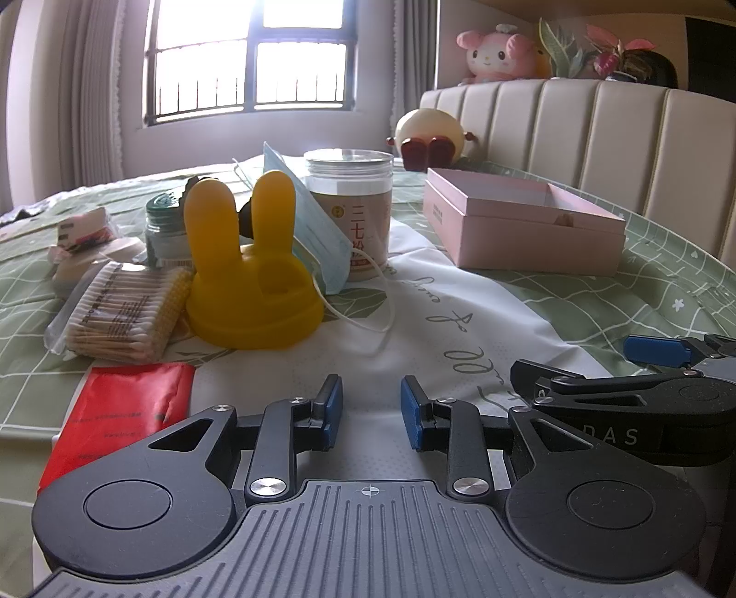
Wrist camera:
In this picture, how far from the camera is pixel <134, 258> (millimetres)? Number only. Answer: 236
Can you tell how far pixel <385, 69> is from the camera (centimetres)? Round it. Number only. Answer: 192
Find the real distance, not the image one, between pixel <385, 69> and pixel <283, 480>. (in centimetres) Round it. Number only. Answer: 246
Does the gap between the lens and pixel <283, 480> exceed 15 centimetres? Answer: no
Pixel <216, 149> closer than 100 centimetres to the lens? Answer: no
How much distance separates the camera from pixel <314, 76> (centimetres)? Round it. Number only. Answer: 191
